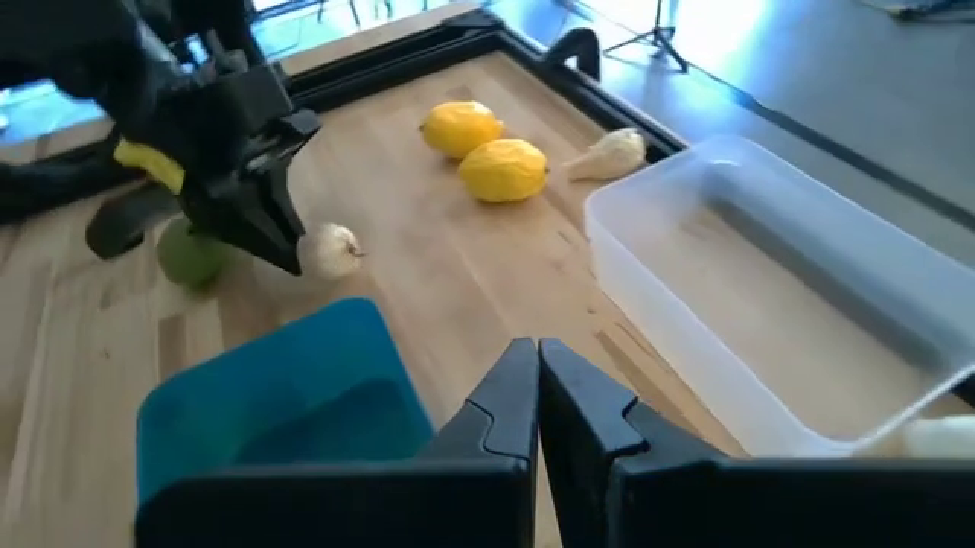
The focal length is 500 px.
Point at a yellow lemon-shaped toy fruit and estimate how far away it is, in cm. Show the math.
Pixel: (503, 169)
Endpoints: (459, 170), (546, 170)
Size in pixels = 546 - 459 = 87 px
Real size ≈ 6.8 cm
Distance from the camera = focal length * real size / size in pixels = 500 * 6.8 / 87 = 39.1 cm
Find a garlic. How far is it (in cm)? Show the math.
Pixel: (611, 159)
Endpoints: (575, 179), (642, 139)
Size in pixels = sqrt((642 - 575)^2 + (179 - 139)^2) = 78 px
Real size ≈ 6.1 cm
Distance from the camera = focal length * real size / size in pixels = 500 * 6.1 / 78 = 39.1 cm
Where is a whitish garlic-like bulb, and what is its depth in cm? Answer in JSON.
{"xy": [939, 439], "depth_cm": 21.1}
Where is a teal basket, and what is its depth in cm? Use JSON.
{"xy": [299, 401], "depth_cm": 29.7}
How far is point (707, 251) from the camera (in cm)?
34.3
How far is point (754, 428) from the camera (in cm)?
23.4
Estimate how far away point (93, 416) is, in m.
0.32
